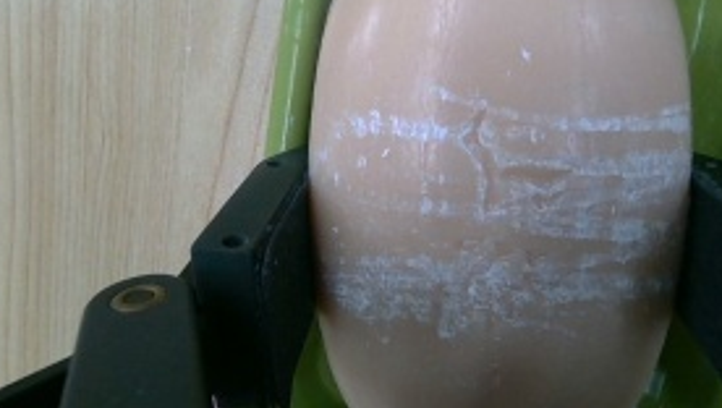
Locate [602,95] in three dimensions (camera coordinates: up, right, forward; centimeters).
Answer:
(1.3, 2.9, 6.5)

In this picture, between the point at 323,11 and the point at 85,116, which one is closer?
the point at 323,11

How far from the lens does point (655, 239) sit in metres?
0.071

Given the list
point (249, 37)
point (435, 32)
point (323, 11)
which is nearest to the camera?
point (435, 32)

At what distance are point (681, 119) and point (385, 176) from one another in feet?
0.129

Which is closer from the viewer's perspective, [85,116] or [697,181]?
[697,181]

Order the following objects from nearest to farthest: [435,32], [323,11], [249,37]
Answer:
[435,32] < [323,11] < [249,37]

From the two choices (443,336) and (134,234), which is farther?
(134,234)

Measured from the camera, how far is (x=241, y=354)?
0.239ft

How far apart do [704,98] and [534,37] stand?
0.221ft

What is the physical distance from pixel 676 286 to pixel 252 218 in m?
0.061

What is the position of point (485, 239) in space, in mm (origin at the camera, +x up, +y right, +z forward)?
(-4, 15, 69)

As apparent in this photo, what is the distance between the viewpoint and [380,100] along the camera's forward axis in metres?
0.071

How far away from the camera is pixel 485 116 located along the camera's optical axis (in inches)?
2.62

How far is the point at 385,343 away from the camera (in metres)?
0.077

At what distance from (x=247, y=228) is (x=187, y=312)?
1.2 cm

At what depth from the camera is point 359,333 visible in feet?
0.258

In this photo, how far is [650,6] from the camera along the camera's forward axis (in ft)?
0.224

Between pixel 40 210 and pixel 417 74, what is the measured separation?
0.422 ft

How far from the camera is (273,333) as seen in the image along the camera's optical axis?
7.3cm

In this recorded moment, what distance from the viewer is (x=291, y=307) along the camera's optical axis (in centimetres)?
7.9

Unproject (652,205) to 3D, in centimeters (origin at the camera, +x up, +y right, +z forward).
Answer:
(0.0, 3.8, 6.9)

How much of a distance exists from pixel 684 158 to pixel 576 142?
0.018m
